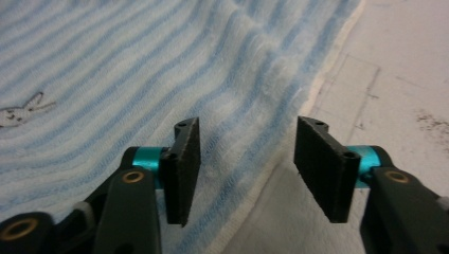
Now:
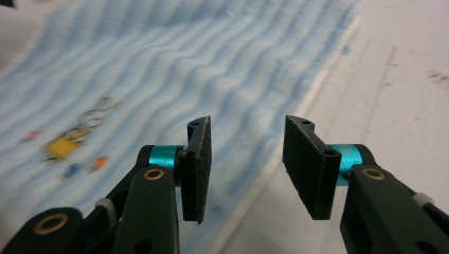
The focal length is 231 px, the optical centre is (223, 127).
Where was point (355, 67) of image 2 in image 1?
[323, 95]
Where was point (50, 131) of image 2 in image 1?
out of view
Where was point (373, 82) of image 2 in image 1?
[343, 122]
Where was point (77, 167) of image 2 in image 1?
out of view
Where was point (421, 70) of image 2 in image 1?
[409, 108]
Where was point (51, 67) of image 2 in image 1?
out of view
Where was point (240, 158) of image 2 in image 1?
hidden
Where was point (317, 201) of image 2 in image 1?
on the gripper
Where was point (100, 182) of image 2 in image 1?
out of view
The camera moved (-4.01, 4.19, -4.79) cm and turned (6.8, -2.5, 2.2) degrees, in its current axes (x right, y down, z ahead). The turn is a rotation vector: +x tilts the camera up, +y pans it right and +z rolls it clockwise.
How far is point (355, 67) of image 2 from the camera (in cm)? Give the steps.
In image 1: (323, 95)
Lens distortion: small
With the camera's turn undone = (323, 95) rotated by (-6.8, 2.5, -2.2) degrees = (333, 118)
Parallax in y = 118 - 67 = 51 px
Pixels from centre = 118 - 127 = -9 px
Depth = (focal length * move down - pixels from centre * move ahead) / parallax = (231 * 4.19 - (-9) * (-4.79)) / 51 = (967.89 - 43.11) / 51 = 924.78 / 51 = 18.1 cm
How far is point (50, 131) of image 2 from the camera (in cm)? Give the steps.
In image 1: out of view, so can't triangulate
Estimated depth: about 16.9 cm
